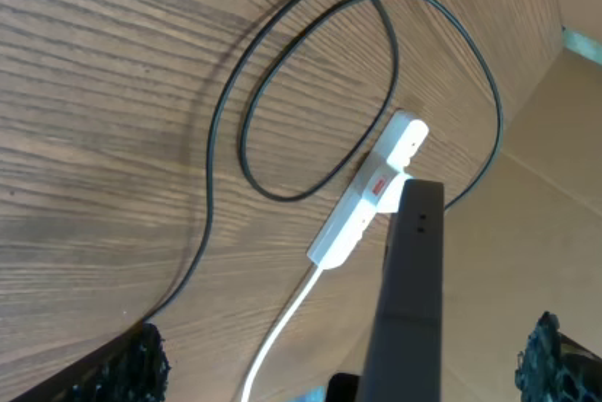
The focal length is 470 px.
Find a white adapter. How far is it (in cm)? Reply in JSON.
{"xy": [372, 191], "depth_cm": 51.2}
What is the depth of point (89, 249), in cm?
32.2
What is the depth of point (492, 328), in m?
0.841
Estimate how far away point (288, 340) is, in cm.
68.2
